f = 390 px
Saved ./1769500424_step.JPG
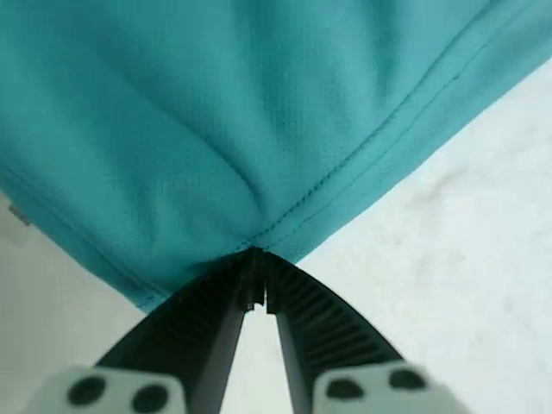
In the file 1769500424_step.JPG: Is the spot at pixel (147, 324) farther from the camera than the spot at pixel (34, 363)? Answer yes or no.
no

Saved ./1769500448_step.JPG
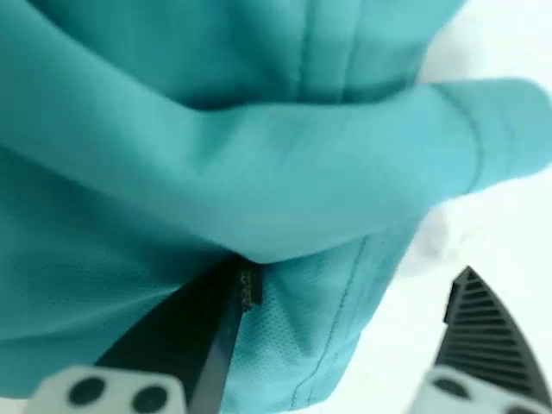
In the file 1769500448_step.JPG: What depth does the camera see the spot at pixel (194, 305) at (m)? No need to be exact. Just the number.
0.10

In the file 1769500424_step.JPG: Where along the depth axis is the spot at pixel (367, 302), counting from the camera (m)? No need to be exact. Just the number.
0.14

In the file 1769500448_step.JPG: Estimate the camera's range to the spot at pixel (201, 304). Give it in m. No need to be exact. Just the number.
0.10

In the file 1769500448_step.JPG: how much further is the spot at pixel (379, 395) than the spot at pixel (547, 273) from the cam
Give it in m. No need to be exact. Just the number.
0.06

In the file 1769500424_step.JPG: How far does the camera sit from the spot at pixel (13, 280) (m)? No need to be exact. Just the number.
0.12

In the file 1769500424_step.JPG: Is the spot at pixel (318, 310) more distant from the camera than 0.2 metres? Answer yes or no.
no

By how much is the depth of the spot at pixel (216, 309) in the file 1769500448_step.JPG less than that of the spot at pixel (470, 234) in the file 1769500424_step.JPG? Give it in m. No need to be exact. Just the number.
0.03

